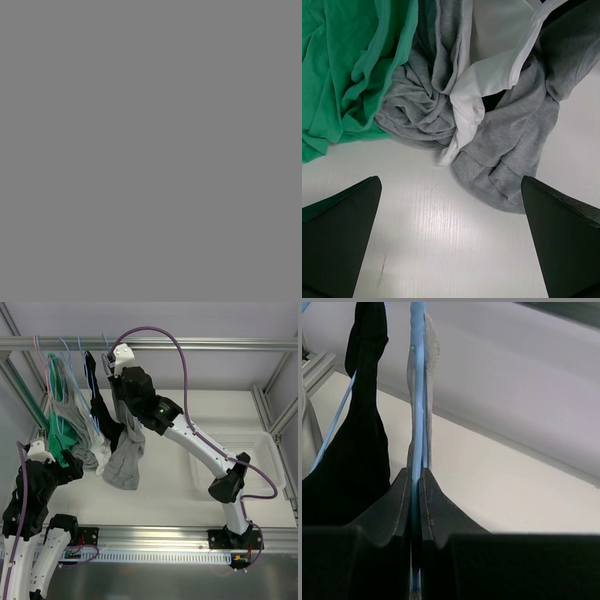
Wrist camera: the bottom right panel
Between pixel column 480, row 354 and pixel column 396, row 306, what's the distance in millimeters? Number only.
175
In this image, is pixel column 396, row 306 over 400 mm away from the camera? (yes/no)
yes
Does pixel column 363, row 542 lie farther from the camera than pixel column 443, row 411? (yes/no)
no
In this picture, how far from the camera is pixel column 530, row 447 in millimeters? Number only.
676
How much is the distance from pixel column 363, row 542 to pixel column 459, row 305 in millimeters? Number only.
515
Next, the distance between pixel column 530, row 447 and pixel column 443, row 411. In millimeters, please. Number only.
205
